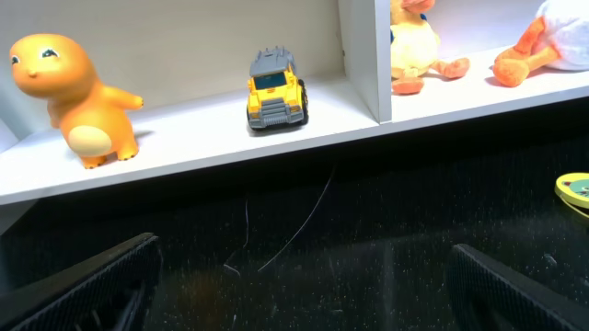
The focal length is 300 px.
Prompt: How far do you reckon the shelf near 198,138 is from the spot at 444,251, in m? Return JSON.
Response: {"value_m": 0.28}

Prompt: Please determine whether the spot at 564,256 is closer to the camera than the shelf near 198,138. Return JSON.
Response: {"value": true}

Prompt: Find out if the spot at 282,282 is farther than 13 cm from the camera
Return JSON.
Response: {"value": true}

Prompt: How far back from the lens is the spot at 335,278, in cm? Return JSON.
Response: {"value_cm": 26}

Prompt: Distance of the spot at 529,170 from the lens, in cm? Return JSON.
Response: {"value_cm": 32}

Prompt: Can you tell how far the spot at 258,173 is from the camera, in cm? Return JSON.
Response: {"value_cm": 43}

